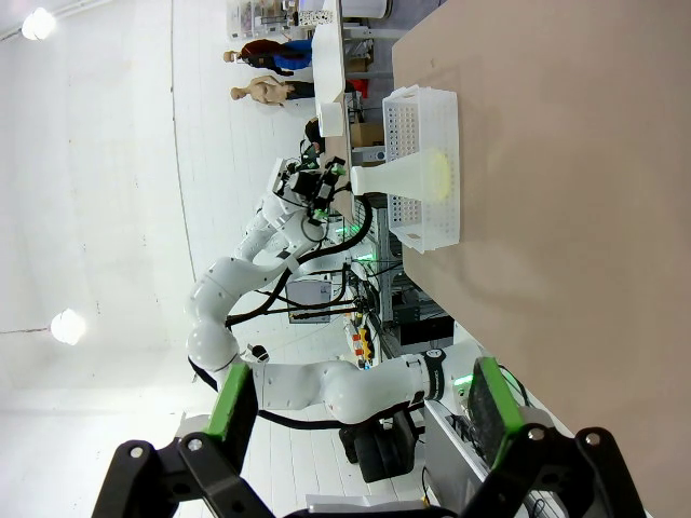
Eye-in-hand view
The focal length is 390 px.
Pixel (91, 236) has a depth from the camera of 3.83m.
From the viewpoint of this photo, pixel (89, 93) is 3.44m away.
Pixel (72, 346) has a depth from the camera of 4.08m.
As for pixel (389, 450) and pixel (180, 243), the farther away is pixel (180, 243).
Measured point to point, pixel (180, 243) and pixel (75, 303) are 1.63m apart.
The depth at pixel (75, 397) is 3.52m.
Pixel (75, 303) sits 3.94m from the camera.
